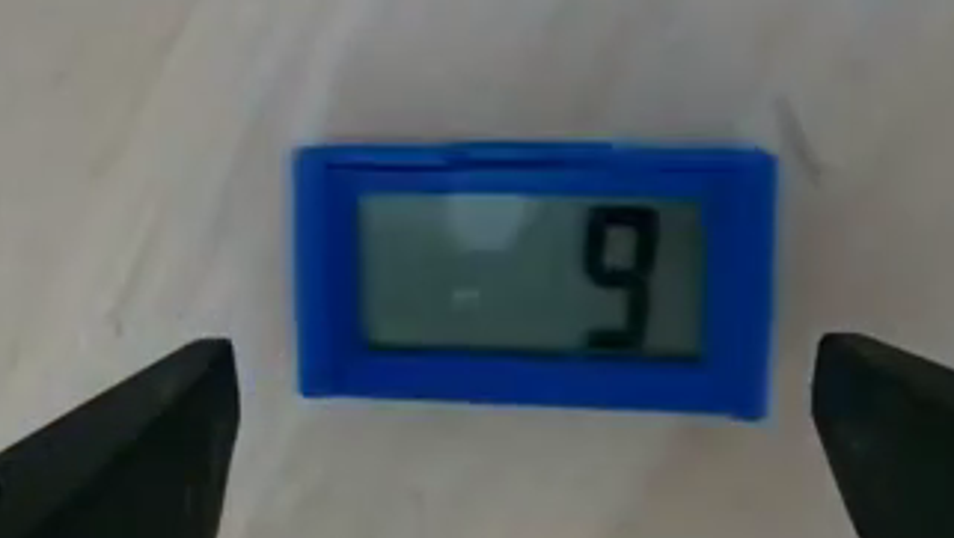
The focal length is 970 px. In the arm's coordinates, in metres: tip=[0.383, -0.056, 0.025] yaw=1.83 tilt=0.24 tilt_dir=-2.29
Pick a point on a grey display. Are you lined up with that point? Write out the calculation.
Grey display: pixel (536, 277)
Spot straight below the gripper: (529, 298)
Gap right in the picture ≈ 0.001 m
Gap up in the picture ≈ 0.003 m
Picture right, in the arm's axes = (cos(yaw), sin(yaw)) = (cos(1.83), sin(1.83)) = (-0.256, 0.967)
Picture up, in the arm's axes = (-sin(yaw), cos(yaw)) = (-0.967, -0.256)
Move = gap right × picture right + gap up × picture up = 0.001 × (-0.256, 0.967) + 0.003 × (-0.967, -0.256) = (-0.003, 0.000) m
Target = tip + move = (0.383, -0.056) + (-0.003, 0.000) = (0.380, -0.056) m
Distance to move = √((-0.003)² + 0.000²) = 0.003 m
Lined up (within 0.02 m)? 0.003 < 0.02, so yes
